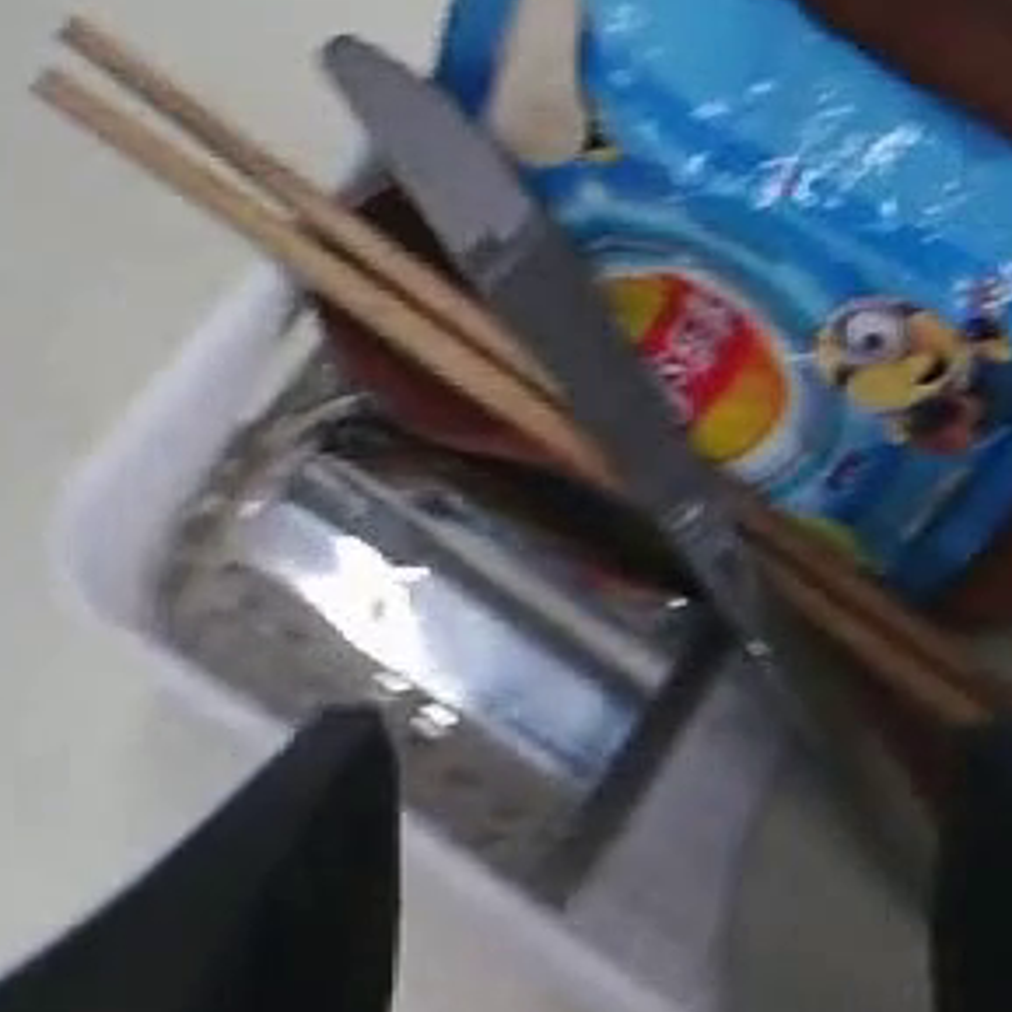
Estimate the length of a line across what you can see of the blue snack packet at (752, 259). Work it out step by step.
Real size ~ 7.0 cm
Edges: (672, 402), (867, 58)
Apparent size = sqrt((867 - 672)**2 + (402 - 58)**2) = 395 px
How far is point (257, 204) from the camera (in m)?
0.273
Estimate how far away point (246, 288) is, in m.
0.278
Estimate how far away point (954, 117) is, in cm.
27.2
